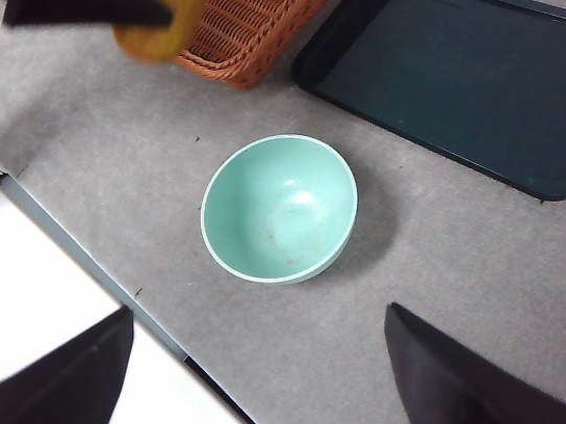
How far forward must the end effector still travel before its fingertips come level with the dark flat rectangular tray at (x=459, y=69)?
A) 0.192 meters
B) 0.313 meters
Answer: B
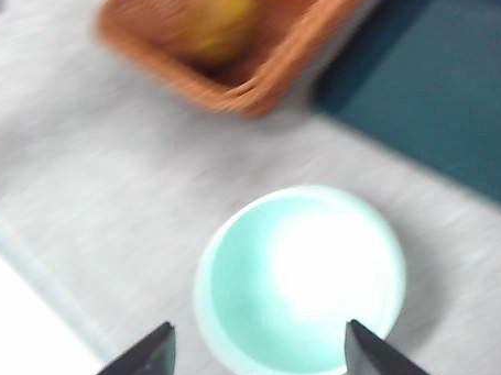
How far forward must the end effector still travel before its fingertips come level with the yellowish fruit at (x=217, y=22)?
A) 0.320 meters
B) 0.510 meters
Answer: A
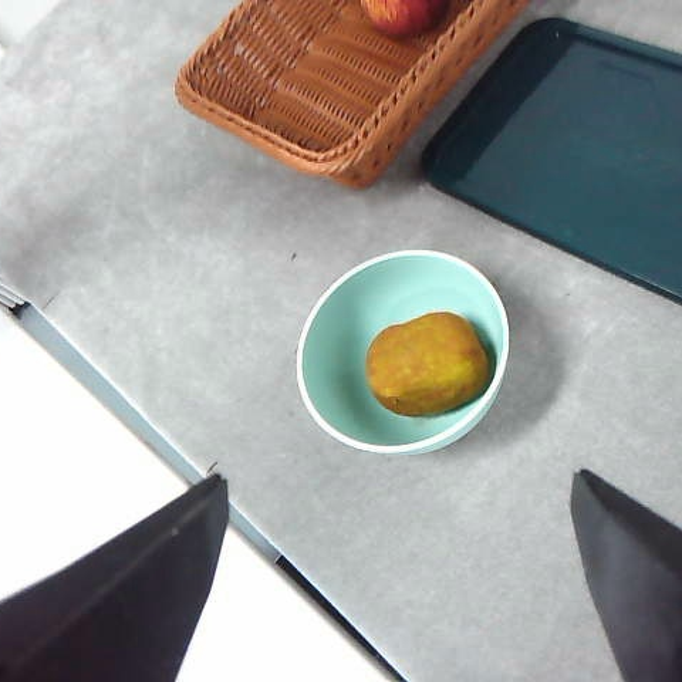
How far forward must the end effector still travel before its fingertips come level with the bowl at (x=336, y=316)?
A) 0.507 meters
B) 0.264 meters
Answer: B
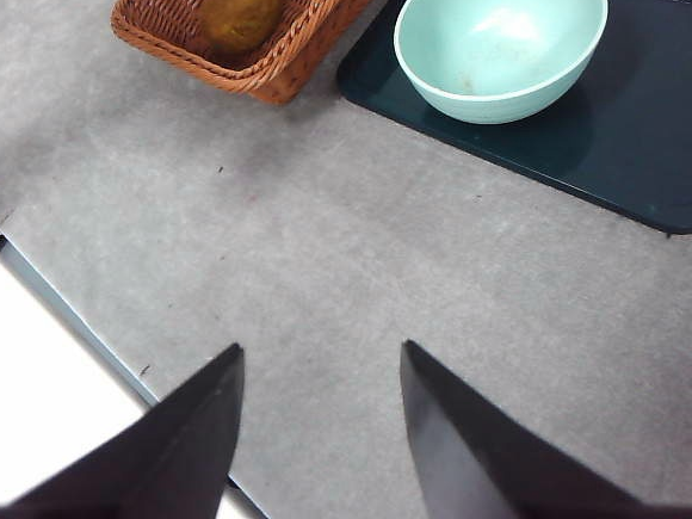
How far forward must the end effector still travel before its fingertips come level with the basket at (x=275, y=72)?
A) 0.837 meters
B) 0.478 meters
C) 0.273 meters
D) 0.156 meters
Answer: C
